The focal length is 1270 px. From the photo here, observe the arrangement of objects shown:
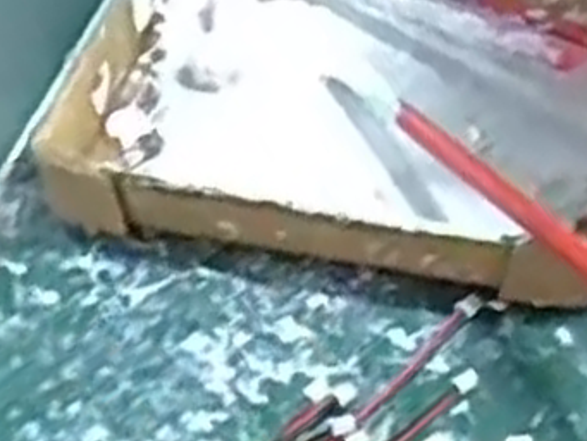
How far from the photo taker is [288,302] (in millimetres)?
497

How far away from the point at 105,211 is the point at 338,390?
124 mm

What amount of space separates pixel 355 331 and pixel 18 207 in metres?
0.156

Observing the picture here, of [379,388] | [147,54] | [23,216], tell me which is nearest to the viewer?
[379,388]

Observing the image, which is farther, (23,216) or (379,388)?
(23,216)

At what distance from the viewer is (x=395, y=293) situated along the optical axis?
494mm

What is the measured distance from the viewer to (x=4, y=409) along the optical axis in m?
0.476

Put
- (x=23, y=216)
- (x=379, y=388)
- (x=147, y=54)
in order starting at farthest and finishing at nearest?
1. (x=147, y=54)
2. (x=23, y=216)
3. (x=379, y=388)

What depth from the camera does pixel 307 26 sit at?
59.5 centimetres

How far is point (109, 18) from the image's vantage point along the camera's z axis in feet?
1.878

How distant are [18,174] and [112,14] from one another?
89 millimetres

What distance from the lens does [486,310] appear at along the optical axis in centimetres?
48.5

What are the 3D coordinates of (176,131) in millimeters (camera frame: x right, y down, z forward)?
(-51, -39, 560)

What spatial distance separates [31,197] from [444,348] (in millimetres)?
187

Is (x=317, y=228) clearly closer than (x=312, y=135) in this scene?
Yes

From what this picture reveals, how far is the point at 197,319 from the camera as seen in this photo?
494 mm

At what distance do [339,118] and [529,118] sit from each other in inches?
3.29

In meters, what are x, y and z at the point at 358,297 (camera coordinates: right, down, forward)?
(0.025, 0.030, 0.495)

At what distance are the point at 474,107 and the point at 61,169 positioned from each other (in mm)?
186

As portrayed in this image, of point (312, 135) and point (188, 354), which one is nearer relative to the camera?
point (188, 354)

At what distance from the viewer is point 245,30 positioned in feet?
1.935

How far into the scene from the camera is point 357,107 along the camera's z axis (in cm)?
55.1

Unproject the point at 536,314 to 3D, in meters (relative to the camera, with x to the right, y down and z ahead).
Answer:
(0.092, 0.036, 0.483)
